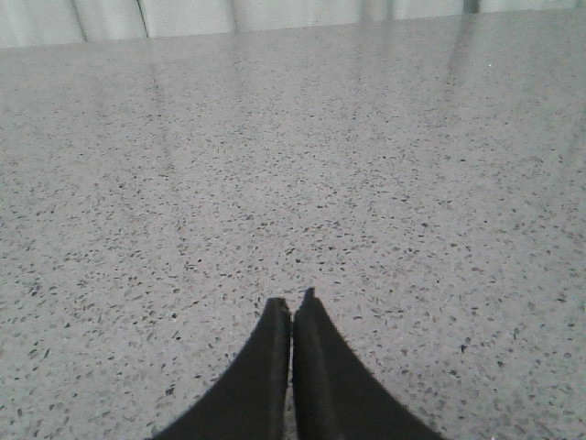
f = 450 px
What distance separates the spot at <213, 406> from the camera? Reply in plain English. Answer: Close to 2.7 inches.
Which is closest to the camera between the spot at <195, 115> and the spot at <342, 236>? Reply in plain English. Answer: The spot at <342, 236> is in front.
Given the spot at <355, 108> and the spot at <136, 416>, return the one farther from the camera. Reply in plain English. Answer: Looks like the spot at <355, 108>.
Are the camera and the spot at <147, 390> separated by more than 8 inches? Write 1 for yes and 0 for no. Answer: 0
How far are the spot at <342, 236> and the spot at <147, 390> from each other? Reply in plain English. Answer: Close to 4.2 inches.
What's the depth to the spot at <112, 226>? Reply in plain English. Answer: Maybe 8.9 inches.
